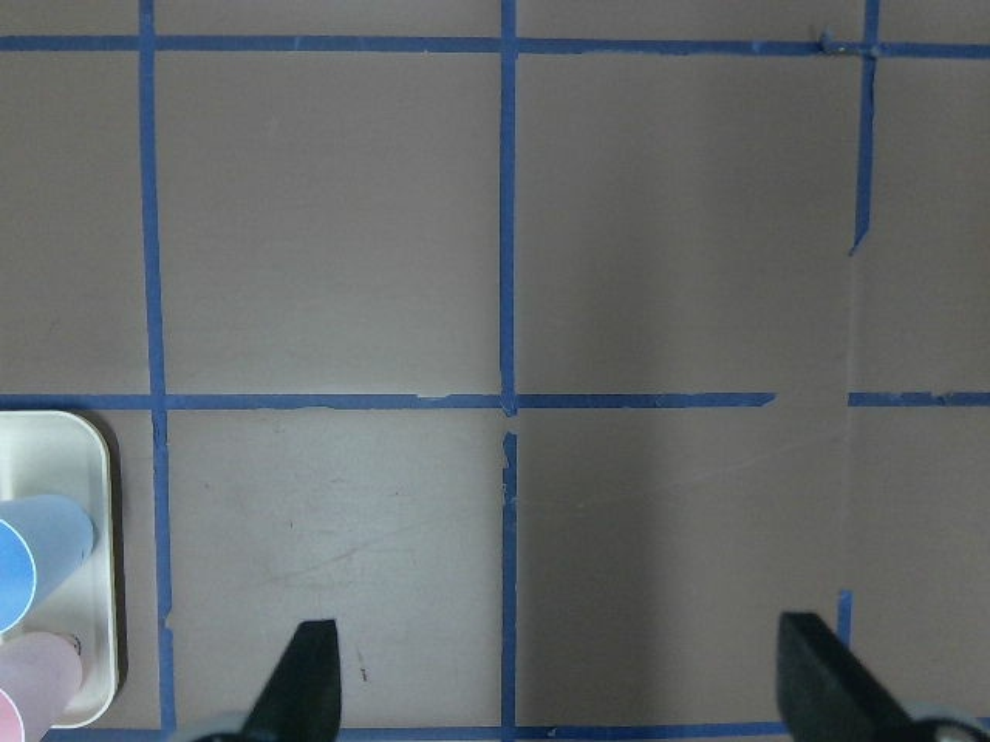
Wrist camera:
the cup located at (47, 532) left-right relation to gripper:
left
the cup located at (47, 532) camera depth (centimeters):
43.8
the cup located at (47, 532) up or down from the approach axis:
down
